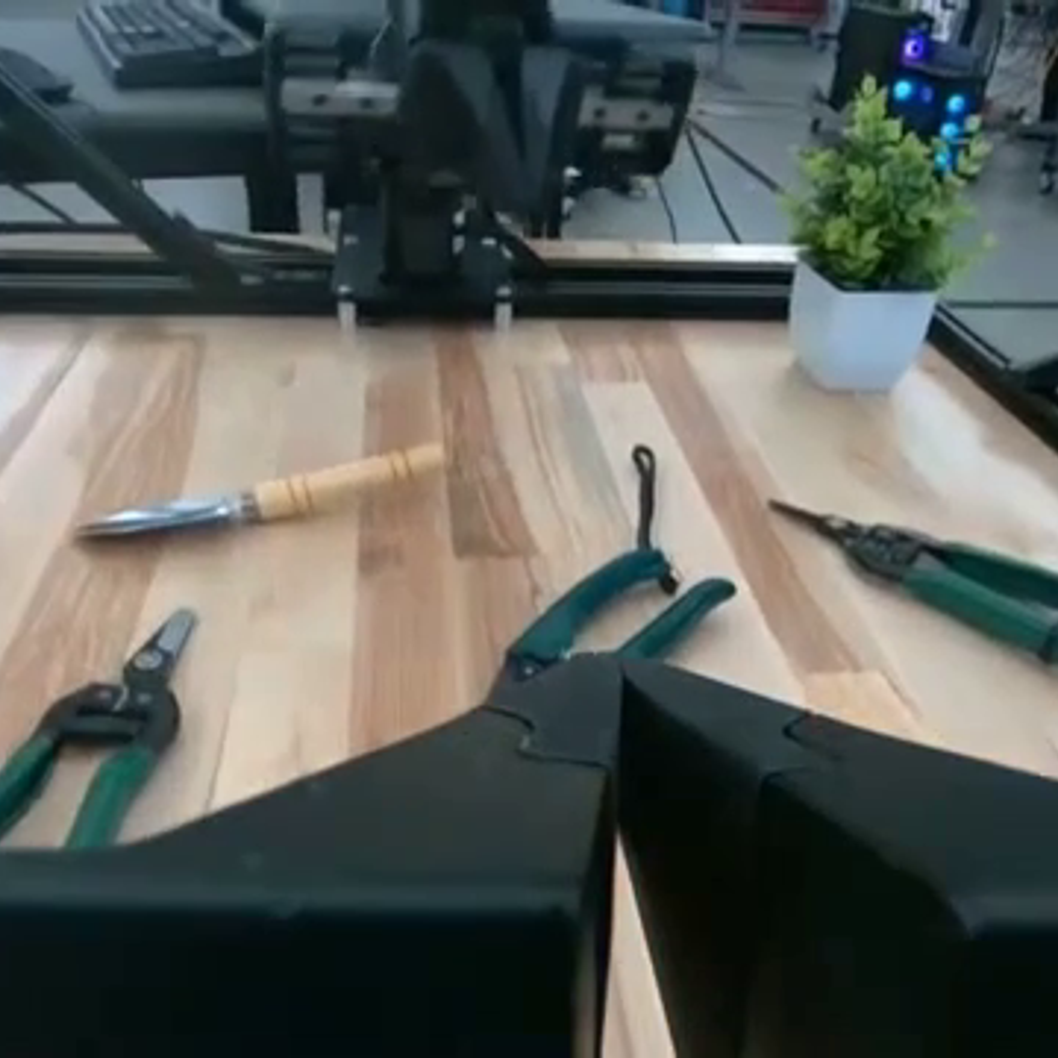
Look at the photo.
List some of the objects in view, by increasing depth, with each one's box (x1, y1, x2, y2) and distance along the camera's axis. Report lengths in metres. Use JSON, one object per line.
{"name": "green-handled pruning shears", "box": [491, 444, 735, 699], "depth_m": 0.378}
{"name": "wooden-handled knife", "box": [76, 444, 444, 538], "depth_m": 0.448}
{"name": "potted green plant", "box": [788, 79, 985, 391], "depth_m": 0.538}

